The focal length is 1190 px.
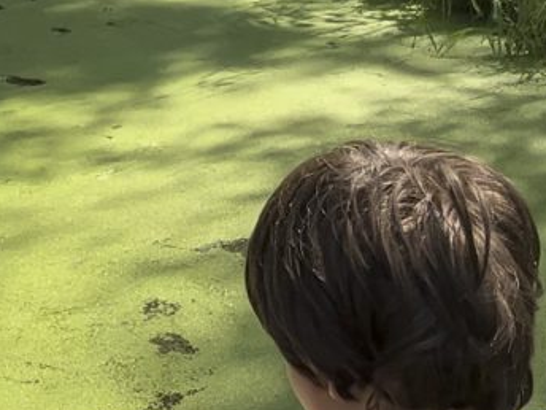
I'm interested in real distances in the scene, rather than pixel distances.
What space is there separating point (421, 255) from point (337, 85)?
2.51 meters

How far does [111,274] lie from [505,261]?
4.83ft

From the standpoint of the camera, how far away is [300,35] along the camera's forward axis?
3.85m

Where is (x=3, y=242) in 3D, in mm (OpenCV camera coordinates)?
(-542, 75, 2396)

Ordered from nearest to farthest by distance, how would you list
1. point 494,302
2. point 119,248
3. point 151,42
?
point 494,302
point 119,248
point 151,42

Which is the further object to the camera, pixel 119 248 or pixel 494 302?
pixel 119 248

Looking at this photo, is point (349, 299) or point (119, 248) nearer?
point (349, 299)

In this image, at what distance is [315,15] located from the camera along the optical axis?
4105 mm

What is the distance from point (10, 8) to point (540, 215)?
243cm

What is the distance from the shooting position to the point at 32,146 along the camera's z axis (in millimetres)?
2893

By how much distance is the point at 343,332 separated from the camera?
2.80 feet

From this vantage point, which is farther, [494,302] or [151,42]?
[151,42]

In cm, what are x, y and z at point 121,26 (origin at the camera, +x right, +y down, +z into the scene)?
(-51, -60, 397)

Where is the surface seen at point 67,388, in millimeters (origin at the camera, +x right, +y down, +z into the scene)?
(-324, 288, 1879)

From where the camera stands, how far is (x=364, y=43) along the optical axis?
373cm

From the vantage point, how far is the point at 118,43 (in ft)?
12.3

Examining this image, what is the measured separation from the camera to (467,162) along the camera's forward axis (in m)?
0.90

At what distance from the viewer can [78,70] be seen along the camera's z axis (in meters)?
3.49

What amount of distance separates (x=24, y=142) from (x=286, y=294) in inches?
84.6

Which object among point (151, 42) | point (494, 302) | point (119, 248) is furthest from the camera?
point (151, 42)

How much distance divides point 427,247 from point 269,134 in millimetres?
2116

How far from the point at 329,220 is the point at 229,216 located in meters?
1.63

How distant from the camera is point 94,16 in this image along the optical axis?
13.4 ft
